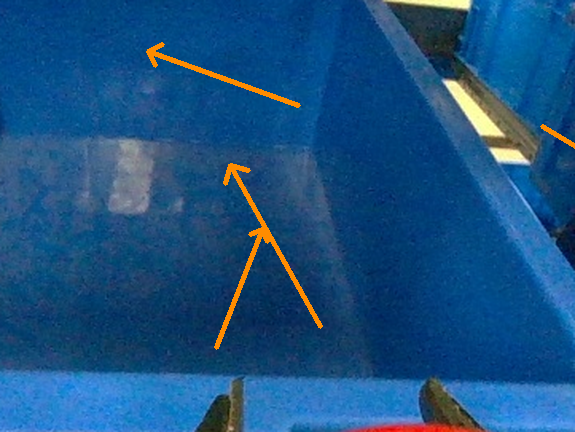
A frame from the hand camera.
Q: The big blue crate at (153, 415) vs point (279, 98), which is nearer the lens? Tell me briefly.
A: The big blue crate at (153, 415).
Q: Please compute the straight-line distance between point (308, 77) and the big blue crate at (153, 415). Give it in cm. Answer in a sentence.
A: They're about 48.3 centimeters apart.
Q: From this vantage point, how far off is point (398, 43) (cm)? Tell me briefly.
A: About 44.0 centimeters from the camera.
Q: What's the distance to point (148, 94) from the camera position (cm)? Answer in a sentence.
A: Its depth is about 60.9 centimeters.
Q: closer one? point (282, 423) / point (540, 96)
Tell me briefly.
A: Point (282, 423), it seems.
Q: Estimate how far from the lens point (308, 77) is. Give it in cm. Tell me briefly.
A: Roughly 60.7 centimeters.
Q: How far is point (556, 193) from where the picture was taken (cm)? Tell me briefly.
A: Approximately 63.5 centimeters.
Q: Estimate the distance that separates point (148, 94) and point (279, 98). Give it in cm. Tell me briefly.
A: About 12.2 centimeters apart.
